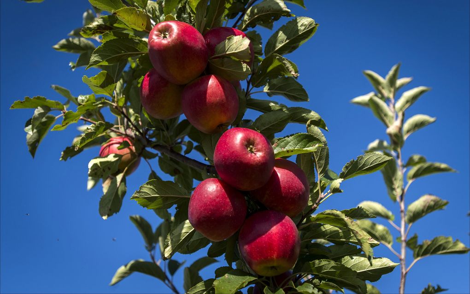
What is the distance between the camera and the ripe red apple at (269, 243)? 67.6 cm
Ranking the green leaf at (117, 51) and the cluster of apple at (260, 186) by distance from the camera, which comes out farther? The green leaf
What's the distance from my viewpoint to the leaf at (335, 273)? 70.0 cm
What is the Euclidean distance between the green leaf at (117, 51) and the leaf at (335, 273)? 41.0 cm
